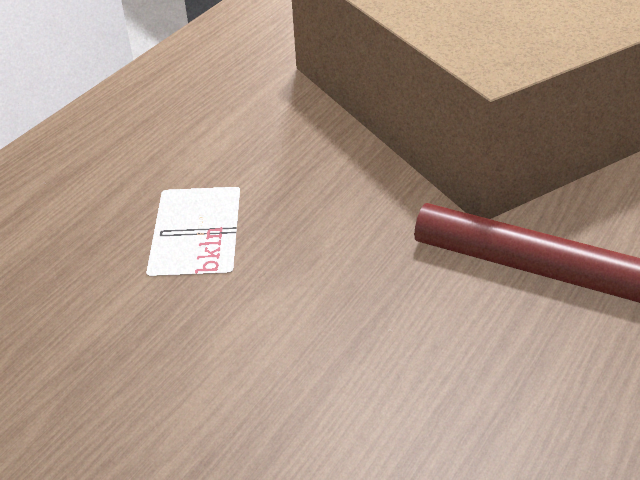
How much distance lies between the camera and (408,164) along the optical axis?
632 mm

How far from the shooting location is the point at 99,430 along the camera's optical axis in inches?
18.50

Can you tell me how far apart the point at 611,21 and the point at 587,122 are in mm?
68

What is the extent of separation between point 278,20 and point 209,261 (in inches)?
12.54

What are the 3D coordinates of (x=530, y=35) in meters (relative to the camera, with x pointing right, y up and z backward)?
(0.134, 0.130, -0.573)

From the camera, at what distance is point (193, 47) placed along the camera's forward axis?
772 millimetres

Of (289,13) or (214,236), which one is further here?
(289,13)

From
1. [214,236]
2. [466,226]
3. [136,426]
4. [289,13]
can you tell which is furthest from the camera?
[289,13]

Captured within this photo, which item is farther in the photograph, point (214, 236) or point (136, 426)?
point (214, 236)

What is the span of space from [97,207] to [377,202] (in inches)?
7.48

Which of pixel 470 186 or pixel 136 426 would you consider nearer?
pixel 136 426

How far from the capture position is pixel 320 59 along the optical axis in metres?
0.691

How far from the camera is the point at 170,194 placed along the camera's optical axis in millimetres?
617

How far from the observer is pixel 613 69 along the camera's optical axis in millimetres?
562

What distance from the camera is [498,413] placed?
46.7 cm

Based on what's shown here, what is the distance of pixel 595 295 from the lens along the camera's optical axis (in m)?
0.528

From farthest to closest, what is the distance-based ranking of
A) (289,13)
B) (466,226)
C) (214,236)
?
1. (289,13)
2. (214,236)
3. (466,226)

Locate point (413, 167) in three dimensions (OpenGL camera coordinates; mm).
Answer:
(65, 51, -627)

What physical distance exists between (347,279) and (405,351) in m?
0.067

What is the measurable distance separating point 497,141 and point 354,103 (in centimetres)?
15.7

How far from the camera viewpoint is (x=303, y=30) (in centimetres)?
69.9

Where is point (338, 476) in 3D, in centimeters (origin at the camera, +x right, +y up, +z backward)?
(0.9, -11.6, -44.2)

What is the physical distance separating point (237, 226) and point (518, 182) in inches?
7.24
